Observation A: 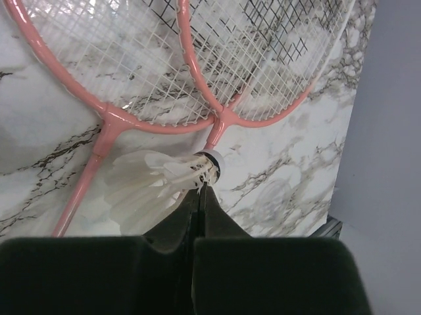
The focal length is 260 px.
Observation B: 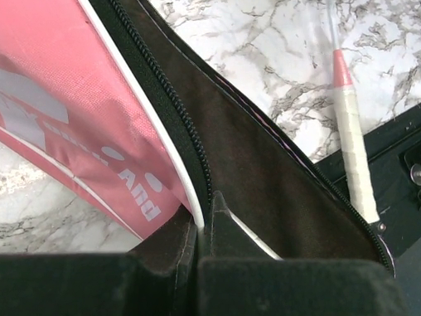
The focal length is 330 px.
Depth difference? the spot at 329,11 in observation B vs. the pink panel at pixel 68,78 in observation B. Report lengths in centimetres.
32.1
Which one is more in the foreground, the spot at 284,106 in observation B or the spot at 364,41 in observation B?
spot at 284,106 in observation B
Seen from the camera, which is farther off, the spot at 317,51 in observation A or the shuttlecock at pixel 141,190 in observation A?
spot at 317,51 in observation A
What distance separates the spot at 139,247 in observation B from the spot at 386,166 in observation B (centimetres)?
42.2
